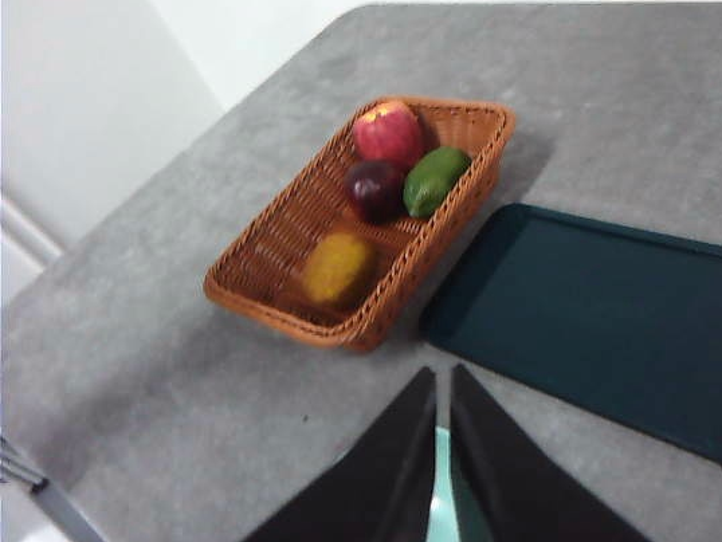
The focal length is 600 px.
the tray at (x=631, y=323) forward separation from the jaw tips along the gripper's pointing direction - 11.3 in
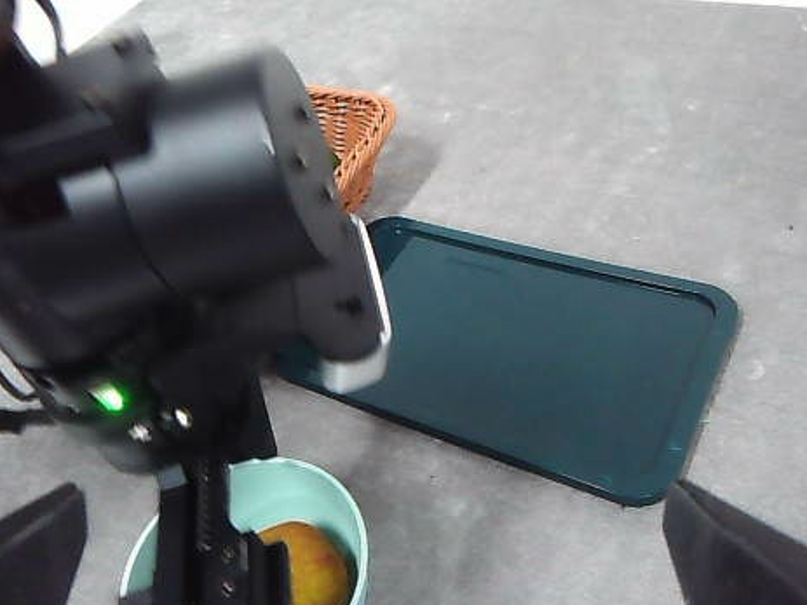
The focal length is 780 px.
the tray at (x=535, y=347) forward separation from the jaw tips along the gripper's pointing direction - 13.5 in
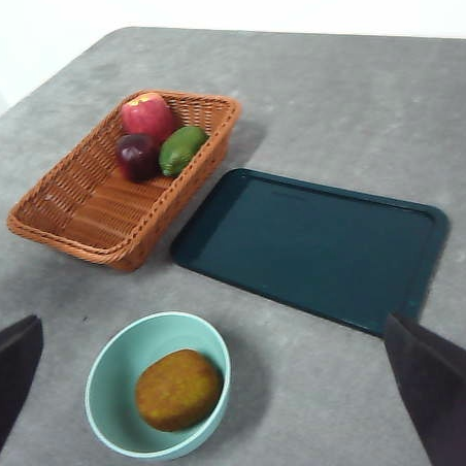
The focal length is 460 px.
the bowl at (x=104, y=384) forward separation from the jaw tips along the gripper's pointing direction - 8.5 in
